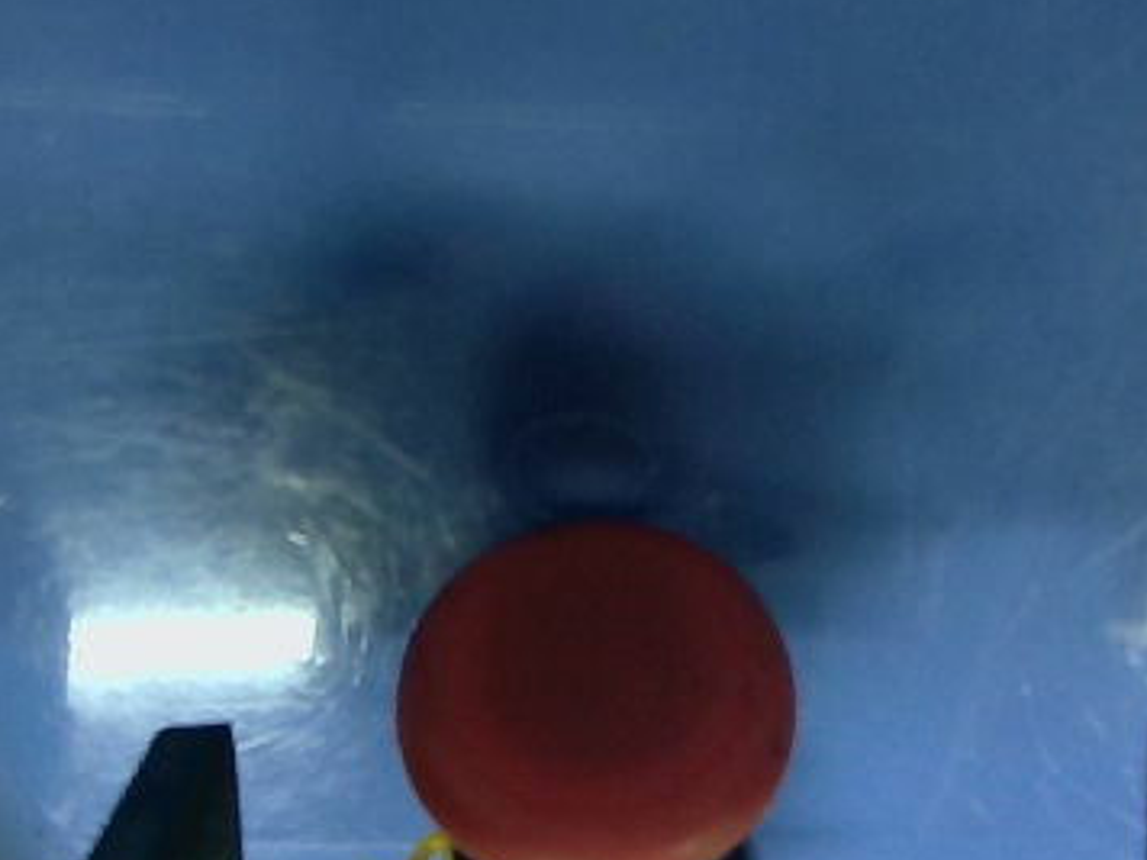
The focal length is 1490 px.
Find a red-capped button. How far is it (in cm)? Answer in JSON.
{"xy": [597, 681], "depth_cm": 14.0}
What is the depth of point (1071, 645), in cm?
17.2
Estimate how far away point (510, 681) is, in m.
0.141
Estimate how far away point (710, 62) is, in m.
0.127
